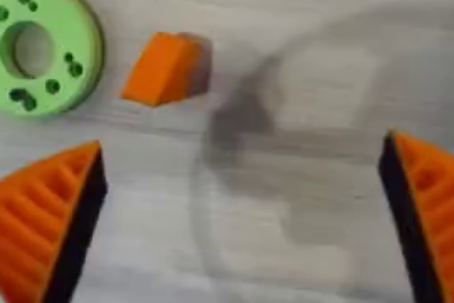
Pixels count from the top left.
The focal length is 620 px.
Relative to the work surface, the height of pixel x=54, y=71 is 2 centimeters.
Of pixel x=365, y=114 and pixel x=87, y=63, pixel x=87, y=63 is higher.
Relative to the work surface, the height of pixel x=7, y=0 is 2 centimeters.
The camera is 40 centimeters above the work surface.
